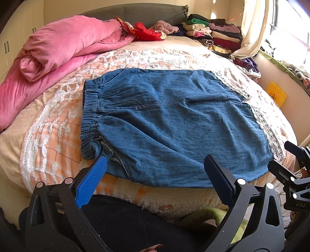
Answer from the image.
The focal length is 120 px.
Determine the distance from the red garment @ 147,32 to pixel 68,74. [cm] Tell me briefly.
About 77.3 centimeters.

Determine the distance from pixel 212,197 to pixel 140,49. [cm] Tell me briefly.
About 81.4 centimeters.

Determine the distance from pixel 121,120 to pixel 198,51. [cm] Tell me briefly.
About 81.1 centimeters.

